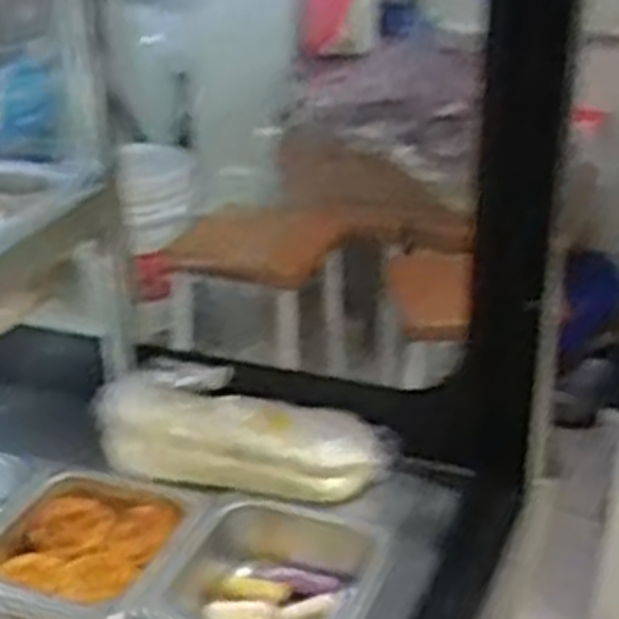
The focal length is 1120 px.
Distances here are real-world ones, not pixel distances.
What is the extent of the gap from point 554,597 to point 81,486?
1.119 m

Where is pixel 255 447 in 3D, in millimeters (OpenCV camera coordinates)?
(-46, 118, 950)

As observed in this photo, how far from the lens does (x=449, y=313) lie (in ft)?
6.624

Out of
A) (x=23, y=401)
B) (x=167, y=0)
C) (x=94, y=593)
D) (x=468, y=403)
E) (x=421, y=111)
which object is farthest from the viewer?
(x=167, y=0)

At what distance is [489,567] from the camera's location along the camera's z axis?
913 millimetres

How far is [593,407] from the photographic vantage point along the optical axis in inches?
94.12

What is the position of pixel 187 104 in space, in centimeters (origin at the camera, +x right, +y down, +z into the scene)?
(-28.5, -47.0, 264.0)

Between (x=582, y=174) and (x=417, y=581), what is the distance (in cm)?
117.3

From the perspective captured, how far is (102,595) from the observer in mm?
856

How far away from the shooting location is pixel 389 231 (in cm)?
241.5

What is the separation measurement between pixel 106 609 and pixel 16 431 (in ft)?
1.141

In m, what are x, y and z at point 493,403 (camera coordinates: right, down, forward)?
(0.153, 0.079, 0.940)

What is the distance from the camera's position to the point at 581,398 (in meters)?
2.388

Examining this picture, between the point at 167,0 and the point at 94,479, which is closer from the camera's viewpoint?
the point at 94,479

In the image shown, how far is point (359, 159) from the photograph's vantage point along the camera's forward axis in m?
2.288

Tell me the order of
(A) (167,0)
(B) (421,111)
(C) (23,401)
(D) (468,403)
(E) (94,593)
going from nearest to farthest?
1. (E) (94,593)
2. (D) (468,403)
3. (C) (23,401)
4. (B) (421,111)
5. (A) (167,0)

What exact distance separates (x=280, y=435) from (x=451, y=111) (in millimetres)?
1360

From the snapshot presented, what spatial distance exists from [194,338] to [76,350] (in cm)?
145.3

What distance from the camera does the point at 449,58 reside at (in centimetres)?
213.9

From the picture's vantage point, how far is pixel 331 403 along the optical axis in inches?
38.69

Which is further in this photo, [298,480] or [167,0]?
[167,0]

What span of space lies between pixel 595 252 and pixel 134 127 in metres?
1.103
